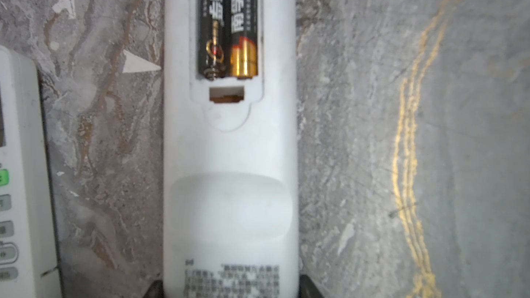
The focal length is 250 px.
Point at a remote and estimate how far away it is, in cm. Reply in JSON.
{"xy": [230, 168], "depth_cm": 8.1}
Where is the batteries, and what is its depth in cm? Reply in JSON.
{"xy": [227, 8], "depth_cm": 8.5}
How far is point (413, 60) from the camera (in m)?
0.092
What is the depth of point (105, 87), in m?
0.115
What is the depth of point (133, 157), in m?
0.112
